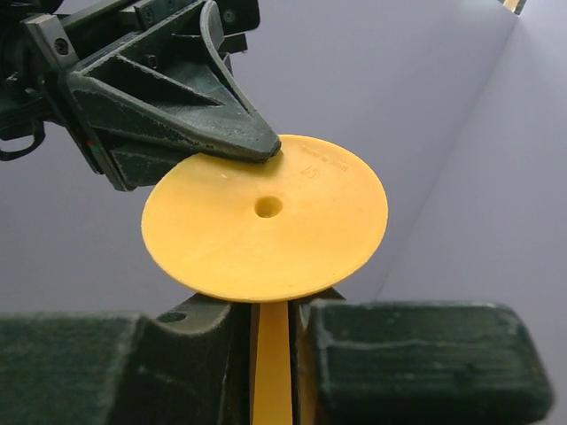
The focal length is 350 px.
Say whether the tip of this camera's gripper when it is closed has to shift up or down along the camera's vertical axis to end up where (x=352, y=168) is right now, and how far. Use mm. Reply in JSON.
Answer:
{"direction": "up", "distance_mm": 31}

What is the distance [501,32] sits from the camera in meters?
0.696

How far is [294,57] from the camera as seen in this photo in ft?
1.866

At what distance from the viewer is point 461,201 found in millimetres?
758

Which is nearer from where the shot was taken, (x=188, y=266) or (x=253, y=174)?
(x=188, y=266)

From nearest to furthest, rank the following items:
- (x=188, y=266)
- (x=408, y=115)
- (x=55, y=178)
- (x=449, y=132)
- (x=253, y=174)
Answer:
(x=188, y=266) < (x=253, y=174) < (x=55, y=178) < (x=408, y=115) < (x=449, y=132)

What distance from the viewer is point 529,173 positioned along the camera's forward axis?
646 mm

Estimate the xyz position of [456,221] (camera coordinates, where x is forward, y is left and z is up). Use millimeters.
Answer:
(763, -366, -26)

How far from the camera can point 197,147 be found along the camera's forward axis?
0.129m

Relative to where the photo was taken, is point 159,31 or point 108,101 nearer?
point 108,101

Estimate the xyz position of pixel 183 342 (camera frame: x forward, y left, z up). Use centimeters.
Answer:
(3.5, 1.1, -1.3)

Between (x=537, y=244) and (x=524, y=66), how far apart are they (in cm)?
34.9

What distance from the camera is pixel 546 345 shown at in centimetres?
58.8

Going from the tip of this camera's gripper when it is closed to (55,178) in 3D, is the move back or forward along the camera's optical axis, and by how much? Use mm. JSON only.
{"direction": "forward", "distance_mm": 359}

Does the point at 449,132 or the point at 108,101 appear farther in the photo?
the point at 449,132

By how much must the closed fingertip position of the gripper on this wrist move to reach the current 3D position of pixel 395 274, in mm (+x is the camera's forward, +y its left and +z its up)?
(741, -273, -149)

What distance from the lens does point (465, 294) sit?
2.373 feet

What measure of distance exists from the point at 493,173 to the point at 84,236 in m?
0.771

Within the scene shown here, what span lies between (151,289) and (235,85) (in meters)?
0.593

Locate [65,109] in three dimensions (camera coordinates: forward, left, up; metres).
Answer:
(0.143, 0.094, 0.042)

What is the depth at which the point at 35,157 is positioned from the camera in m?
0.487

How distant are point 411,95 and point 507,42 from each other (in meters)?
0.243

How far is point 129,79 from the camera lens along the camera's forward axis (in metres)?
0.142

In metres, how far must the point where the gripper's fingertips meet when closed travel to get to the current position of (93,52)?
0.121

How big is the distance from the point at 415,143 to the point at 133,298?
64.5cm

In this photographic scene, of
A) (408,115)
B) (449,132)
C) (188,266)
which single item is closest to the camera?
(188,266)

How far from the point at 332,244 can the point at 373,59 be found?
1.996 ft
